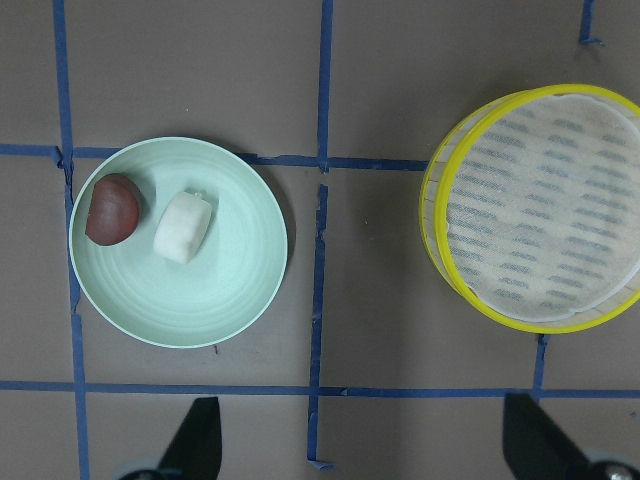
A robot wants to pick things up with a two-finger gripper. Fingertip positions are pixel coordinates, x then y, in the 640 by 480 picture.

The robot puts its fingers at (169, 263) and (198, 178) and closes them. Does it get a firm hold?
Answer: Yes

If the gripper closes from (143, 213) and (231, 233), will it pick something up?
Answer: No

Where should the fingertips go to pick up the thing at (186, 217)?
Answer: [[159, 215], [214, 234]]

